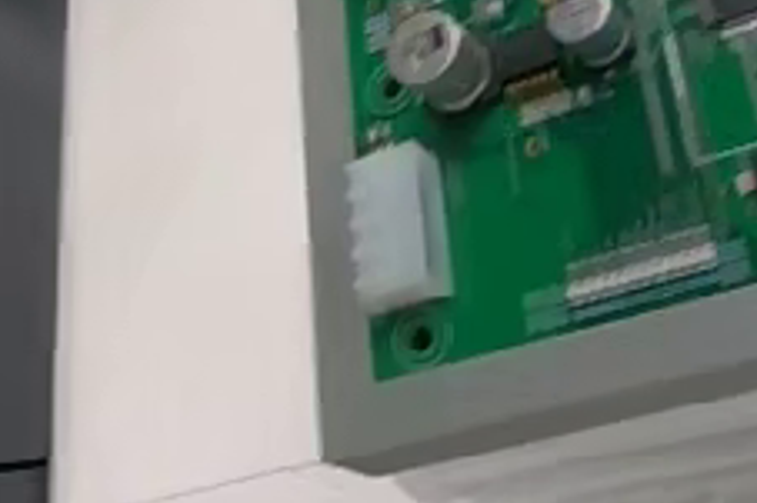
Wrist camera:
Grasp planning: width of the white connector near (398, 214)? Reply in plain English. -> The estimated width of the white connector near (398, 214) is 0.6 inches.
How long is the white connector near (398, 214)? Reply in plain English. -> The estimated length of the white connector near (398, 214) is 1.0 inches.
How far is the white connector near (398, 214) from where the picture was taken? Reply in plain English. -> Relative to the camera, the white connector near (398, 214) sits at a depth of 7.8 inches.
